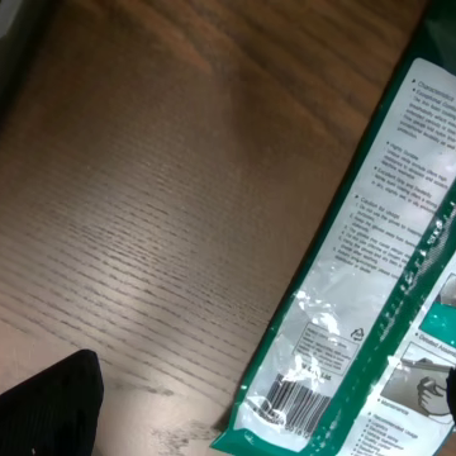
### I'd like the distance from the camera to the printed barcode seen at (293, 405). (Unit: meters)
The depth is 0.251 m.

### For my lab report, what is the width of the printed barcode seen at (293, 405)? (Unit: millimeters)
About 35 mm, judging by the image.

